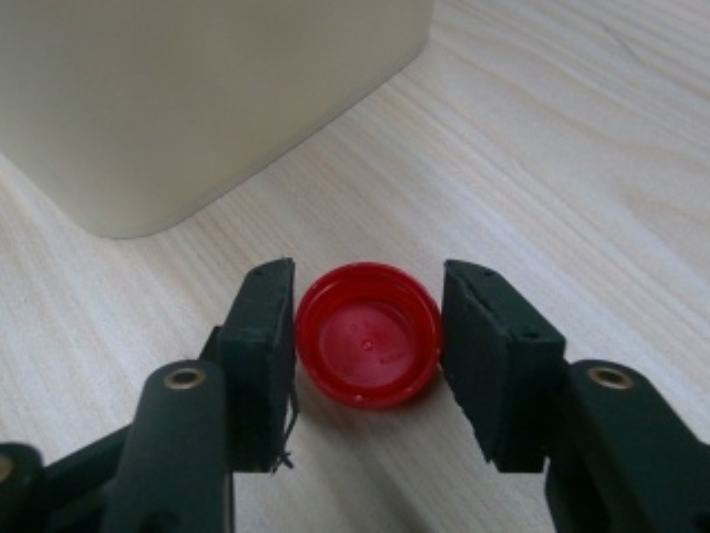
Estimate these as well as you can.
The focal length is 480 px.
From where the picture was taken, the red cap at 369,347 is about 9.3 cm away.
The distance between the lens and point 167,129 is 10.8 cm.
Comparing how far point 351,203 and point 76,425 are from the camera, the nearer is point 76,425.
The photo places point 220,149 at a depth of 12.4 cm.
